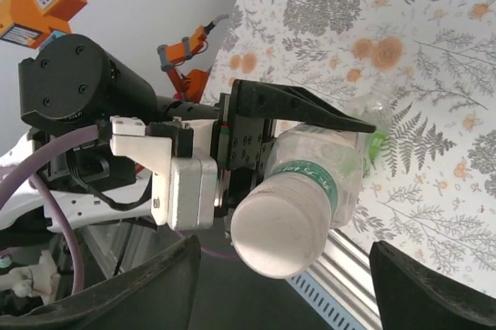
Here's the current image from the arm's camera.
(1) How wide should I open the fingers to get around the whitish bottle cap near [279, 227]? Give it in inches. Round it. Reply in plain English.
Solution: About 2 in across.
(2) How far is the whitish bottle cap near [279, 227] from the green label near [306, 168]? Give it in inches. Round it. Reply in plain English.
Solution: Close to 2 in.
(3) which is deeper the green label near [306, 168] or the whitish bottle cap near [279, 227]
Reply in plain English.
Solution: My answer is the green label.
